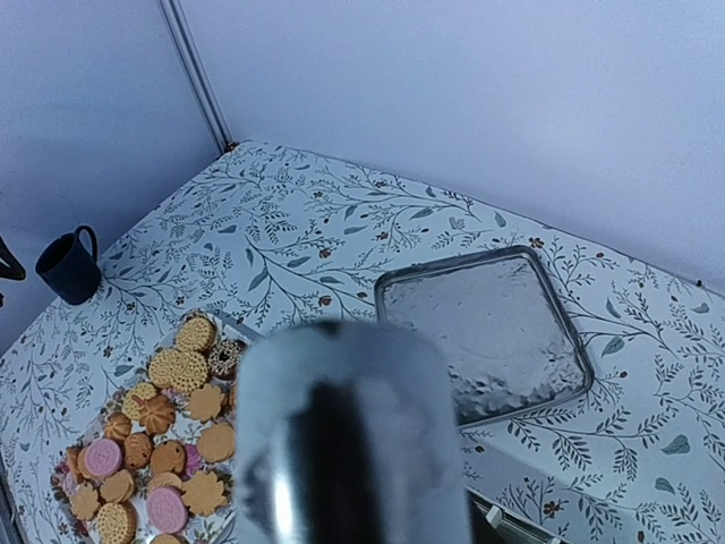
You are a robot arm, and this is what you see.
### From the camera's point of view, how much farther is the navy mug @ (68, 264) than the spot at (622, 467), in inches?
approx. 8.6 inches

